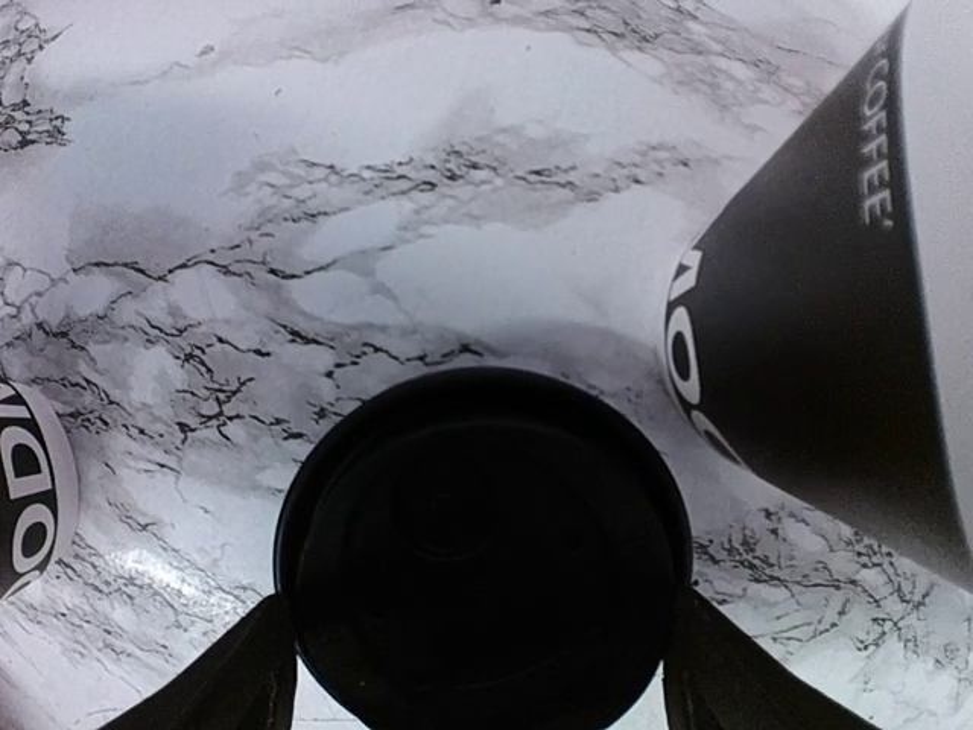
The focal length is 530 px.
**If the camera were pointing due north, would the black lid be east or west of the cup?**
east

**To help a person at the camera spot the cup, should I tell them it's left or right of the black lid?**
left

